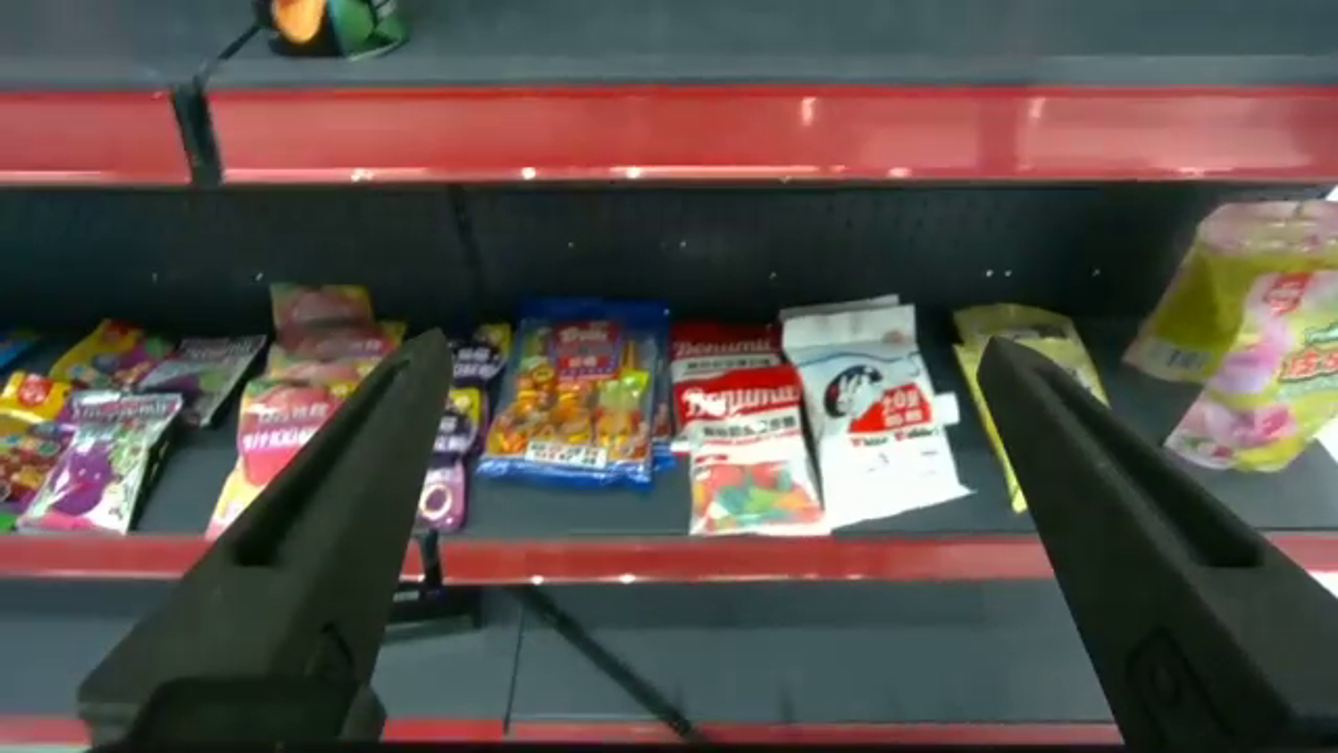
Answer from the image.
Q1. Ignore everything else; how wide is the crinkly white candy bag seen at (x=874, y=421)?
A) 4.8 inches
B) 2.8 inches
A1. A

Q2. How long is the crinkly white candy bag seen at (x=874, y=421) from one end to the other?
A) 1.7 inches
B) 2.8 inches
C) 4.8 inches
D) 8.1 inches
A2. D

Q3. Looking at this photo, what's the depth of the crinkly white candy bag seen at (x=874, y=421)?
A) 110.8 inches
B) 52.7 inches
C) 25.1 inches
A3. C

